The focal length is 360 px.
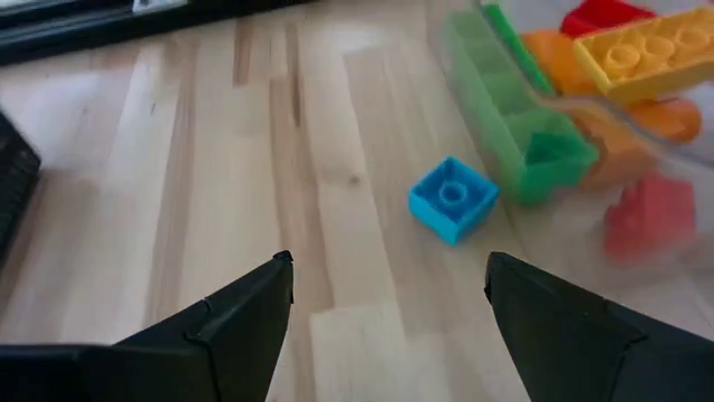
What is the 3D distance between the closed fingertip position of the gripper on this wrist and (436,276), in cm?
7.7

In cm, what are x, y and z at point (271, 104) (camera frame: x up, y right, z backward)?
(7.2, -6.4, -26.0)

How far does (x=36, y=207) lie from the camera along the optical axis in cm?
23.5

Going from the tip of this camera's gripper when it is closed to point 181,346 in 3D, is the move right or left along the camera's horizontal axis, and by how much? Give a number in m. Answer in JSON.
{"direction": "left", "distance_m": 0.038}

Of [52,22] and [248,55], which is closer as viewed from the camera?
[248,55]

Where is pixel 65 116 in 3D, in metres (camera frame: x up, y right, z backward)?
(0.069, -0.232, -0.281)

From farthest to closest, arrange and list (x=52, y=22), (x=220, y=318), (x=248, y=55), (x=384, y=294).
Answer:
(x=52, y=22) > (x=248, y=55) > (x=384, y=294) > (x=220, y=318)

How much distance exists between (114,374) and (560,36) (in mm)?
246

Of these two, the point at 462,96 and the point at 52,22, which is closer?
the point at 462,96

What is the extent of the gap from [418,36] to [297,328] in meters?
0.23

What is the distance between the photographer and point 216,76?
0.931 ft

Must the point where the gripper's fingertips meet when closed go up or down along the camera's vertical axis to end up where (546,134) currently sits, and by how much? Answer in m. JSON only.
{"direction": "up", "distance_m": 0.051}

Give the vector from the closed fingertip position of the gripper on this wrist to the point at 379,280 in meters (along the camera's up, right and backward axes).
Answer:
(-0.019, 0.000, -0.072)

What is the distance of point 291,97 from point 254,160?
59mm

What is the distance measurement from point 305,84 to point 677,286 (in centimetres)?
24.7

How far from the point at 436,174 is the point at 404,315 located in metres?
0.07

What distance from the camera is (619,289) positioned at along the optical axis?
0.541 feet

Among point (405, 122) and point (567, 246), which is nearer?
point (567, 246)

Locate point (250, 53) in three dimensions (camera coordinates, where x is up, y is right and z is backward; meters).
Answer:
(0.124, -0.090, -0.296)

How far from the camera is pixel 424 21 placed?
290 mm

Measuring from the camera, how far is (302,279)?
18.7 cm

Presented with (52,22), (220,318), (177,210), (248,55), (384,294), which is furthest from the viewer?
(52,22)

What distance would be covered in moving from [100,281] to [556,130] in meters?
0.25

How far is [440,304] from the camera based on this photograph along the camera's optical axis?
0.563 ft

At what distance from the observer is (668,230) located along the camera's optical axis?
14.3cm

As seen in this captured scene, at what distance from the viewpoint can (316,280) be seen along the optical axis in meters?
0.19

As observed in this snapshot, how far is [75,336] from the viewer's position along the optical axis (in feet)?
0.61
